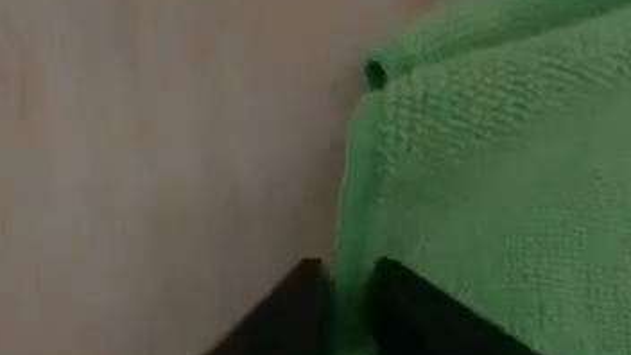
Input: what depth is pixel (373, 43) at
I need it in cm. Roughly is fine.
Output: ~13cm
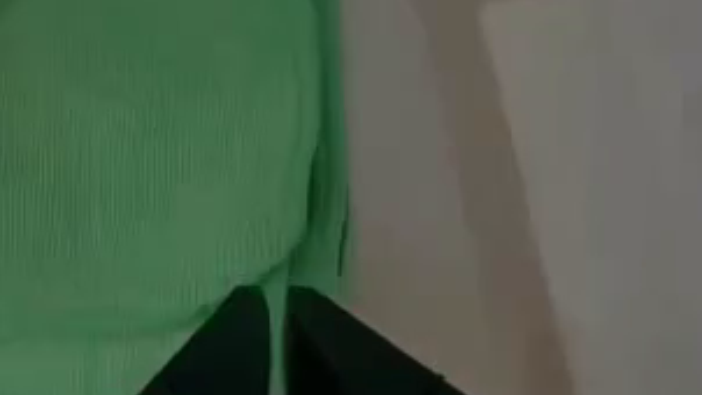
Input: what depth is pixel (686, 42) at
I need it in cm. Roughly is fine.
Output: ~20cm
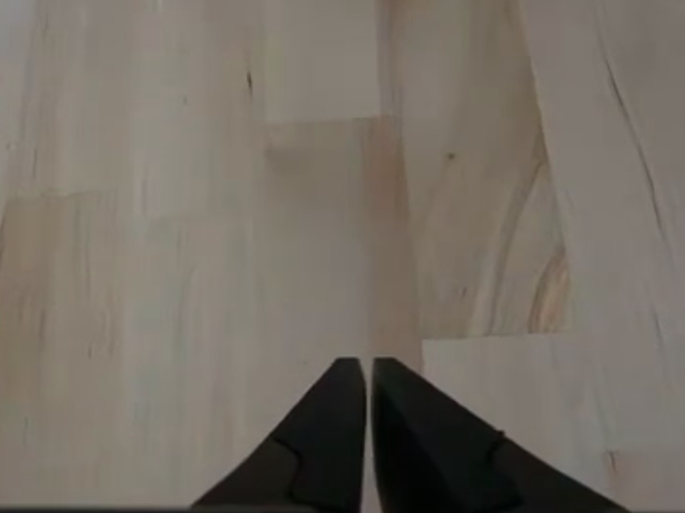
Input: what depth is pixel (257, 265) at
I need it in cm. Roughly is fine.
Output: ~20cm
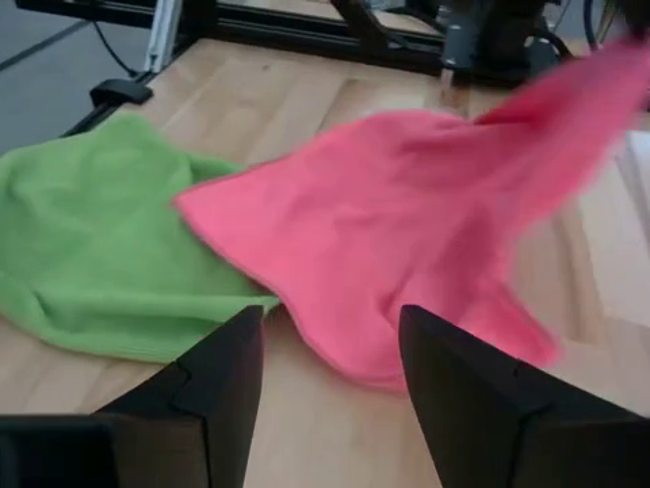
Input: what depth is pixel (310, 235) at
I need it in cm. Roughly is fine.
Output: ~30cm
